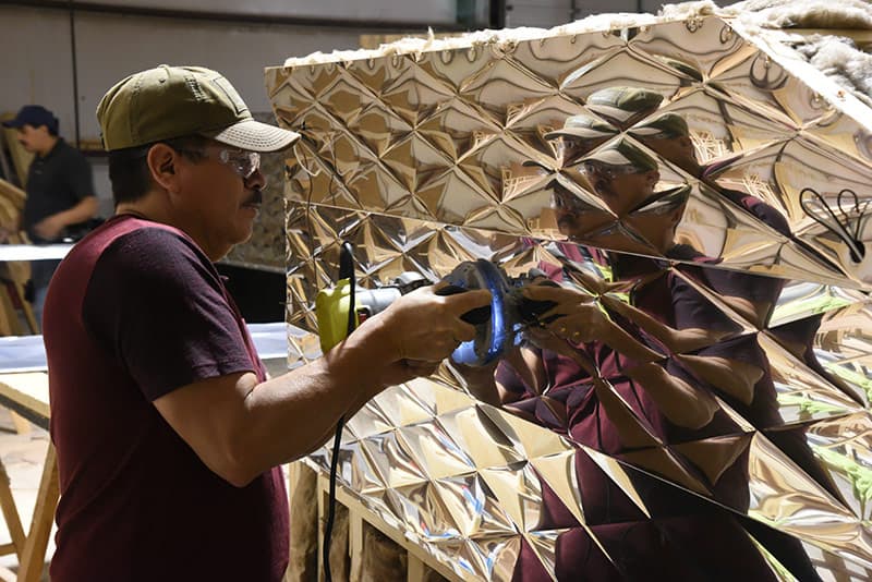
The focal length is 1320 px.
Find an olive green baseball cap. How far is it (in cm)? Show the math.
Location: (182, 110)
Edge pixels: (99, 104), (298, 134)
Span in pixels = √((298 − 99)² + (134 − 104)²) = 201 px
Real span ≈ 26.0 cm
Depth = focal length × real span ÷ span in pixels = 1320 × 26.0 ÷ 201 = 170.7 cm
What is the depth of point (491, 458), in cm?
181.3
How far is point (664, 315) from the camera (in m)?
1.50
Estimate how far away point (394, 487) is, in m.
2.07
